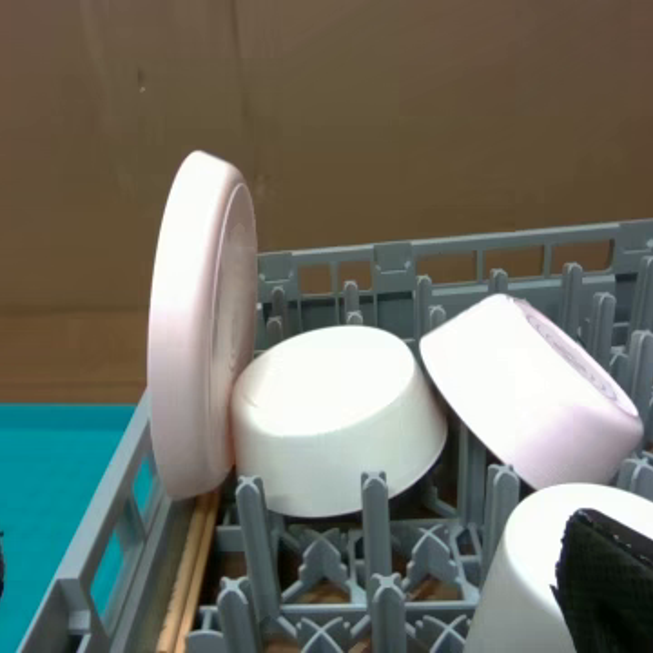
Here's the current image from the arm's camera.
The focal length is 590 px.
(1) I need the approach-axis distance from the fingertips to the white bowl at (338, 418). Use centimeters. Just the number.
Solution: 15.7
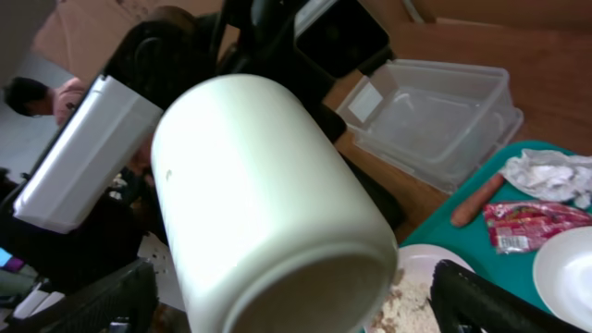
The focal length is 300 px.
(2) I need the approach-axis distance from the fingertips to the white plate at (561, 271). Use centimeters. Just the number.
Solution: 18.2
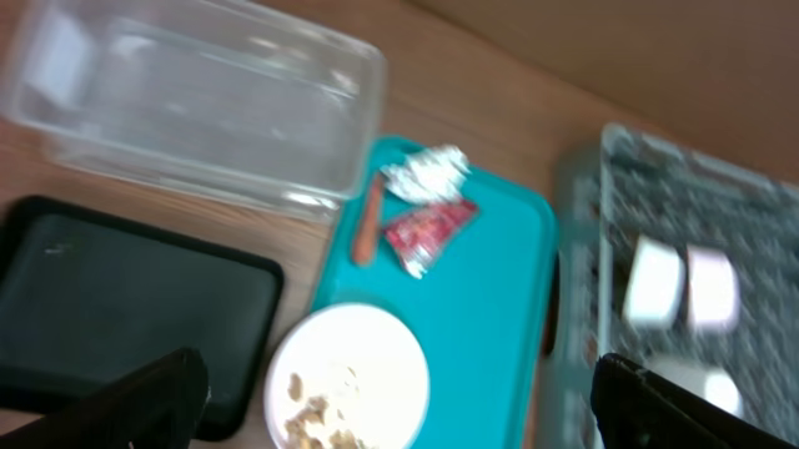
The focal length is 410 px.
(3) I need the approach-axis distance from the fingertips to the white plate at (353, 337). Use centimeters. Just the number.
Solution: 29.8
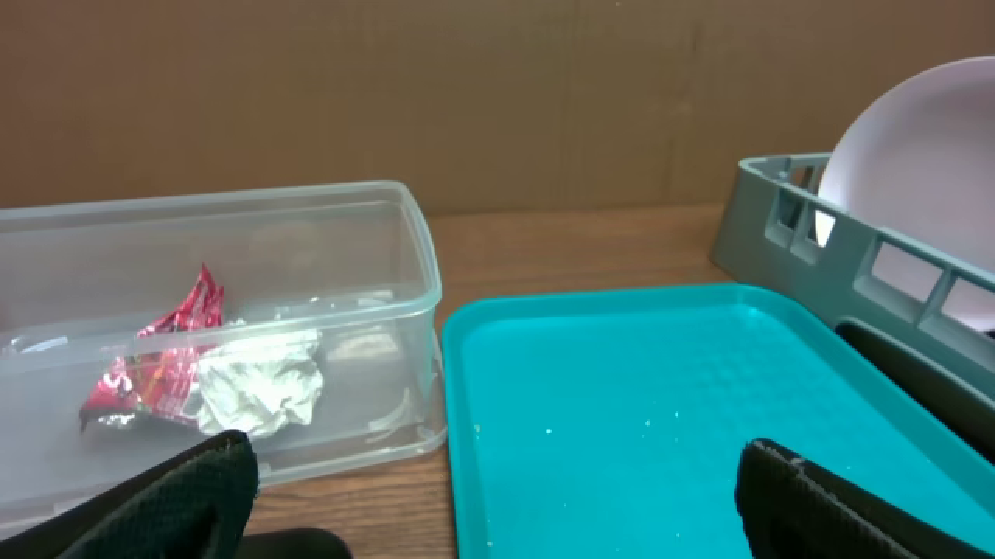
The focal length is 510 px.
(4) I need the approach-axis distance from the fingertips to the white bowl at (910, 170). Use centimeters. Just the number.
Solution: 30.7
